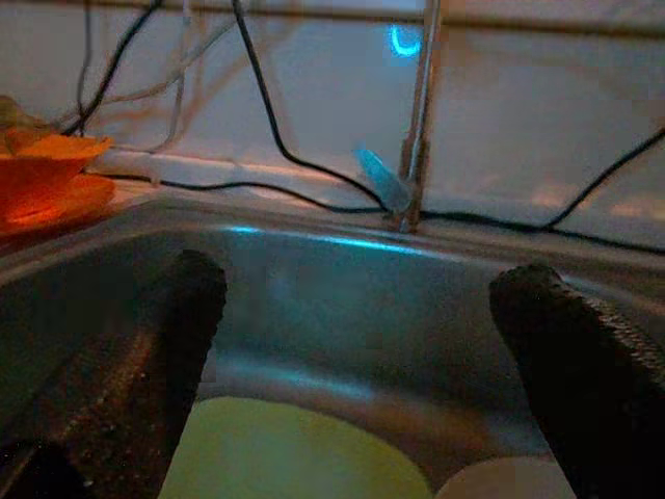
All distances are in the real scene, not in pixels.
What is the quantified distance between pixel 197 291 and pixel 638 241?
46.6cm

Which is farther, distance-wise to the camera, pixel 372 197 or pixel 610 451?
pixel 372 197

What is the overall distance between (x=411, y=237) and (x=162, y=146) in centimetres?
31.6

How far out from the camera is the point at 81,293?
12.14 inches

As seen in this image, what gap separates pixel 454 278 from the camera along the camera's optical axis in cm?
36.9

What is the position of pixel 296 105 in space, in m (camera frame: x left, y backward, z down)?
(0.037, -0.432, -0.145)

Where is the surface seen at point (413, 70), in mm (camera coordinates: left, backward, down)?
(-77, -396, -167)

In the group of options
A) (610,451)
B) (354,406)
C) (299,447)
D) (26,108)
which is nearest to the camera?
(610,451)

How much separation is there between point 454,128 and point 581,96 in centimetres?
11.7

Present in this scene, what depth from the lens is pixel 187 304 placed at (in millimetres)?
77

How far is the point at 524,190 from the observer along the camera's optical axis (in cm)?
43.0

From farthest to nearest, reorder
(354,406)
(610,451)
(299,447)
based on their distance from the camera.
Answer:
(354,406) > (299,447) > (610,451)

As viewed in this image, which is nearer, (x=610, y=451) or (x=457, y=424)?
(x=610, y=451)

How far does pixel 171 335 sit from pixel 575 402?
7.1 centimetres

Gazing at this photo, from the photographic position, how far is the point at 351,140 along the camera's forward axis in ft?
1.417

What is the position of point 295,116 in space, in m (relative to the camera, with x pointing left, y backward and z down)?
(0.039, -0.437, -0.135)

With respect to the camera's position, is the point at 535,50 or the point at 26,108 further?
the point at 26,108

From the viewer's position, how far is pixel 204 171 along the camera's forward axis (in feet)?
1.593

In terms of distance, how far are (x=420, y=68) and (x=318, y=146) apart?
0.130 m

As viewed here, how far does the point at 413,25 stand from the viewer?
1.271ft

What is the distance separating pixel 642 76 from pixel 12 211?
0.550 metres

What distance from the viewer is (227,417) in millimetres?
366

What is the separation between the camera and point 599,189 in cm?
41.1
